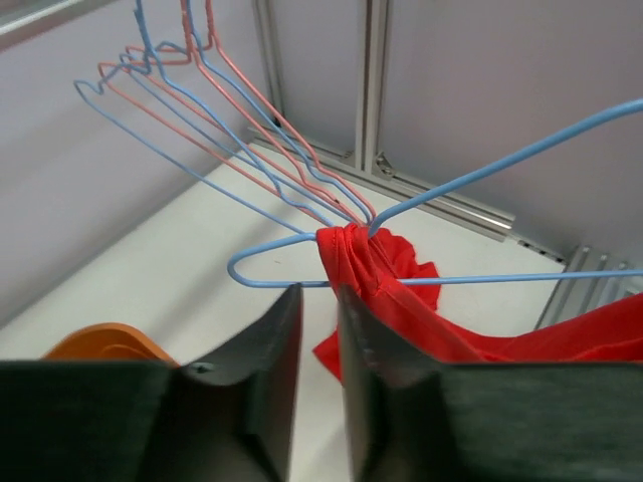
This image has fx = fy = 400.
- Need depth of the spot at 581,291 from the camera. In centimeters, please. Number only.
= 65.0
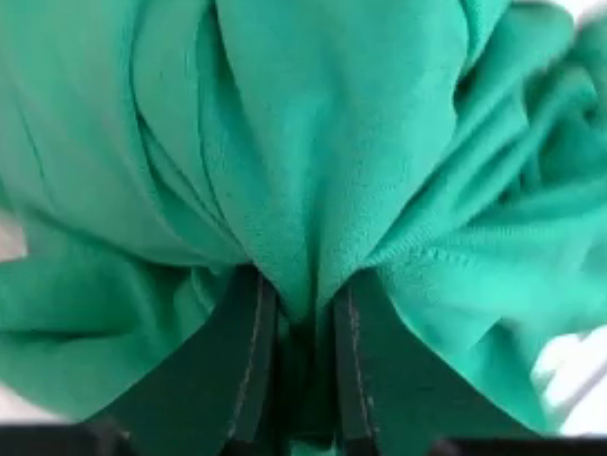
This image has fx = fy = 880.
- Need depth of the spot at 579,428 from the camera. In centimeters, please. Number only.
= 38.0
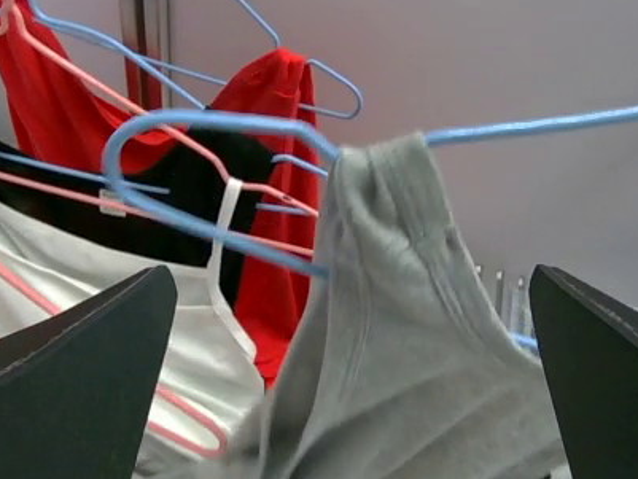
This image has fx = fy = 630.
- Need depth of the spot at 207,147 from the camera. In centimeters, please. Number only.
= 38.1
